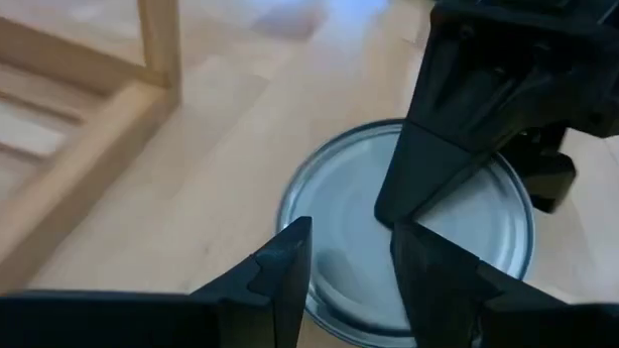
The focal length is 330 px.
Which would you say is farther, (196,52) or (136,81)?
(196,52)

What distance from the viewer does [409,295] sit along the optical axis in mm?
87

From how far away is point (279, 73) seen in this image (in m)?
0.189

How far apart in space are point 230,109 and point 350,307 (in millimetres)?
110

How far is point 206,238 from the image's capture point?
11.9 centimetres

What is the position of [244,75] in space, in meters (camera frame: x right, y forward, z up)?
(-0.036, 0.180, 0.054)

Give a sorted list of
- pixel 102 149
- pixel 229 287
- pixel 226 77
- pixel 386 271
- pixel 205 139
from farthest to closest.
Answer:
pixel 226 77
pixel 205 139
pixel 102 149
pixel 386 271
pixel 229 287

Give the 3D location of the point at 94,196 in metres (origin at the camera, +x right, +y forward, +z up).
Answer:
(-0.077, 0.117, -0.008)

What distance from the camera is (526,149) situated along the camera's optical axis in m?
0.140

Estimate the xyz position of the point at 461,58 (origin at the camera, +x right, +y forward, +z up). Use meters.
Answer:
(0.052, 0.110, 0.040)

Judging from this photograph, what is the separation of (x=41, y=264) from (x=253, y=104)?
0.107 m

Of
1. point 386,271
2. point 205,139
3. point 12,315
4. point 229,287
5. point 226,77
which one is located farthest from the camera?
point 226,77

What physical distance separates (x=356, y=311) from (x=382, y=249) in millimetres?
21

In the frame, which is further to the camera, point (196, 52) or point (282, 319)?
point (196, 52)

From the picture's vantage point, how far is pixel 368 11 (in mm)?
266

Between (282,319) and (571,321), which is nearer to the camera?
(571,321)

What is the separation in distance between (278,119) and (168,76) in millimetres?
55

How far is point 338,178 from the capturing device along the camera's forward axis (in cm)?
11.6

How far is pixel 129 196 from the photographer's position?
4.75 inches

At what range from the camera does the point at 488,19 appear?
104 millimetres

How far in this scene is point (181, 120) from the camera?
0.491 feet

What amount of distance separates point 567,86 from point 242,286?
0.371 feet

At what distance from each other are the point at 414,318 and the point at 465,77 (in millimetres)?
80
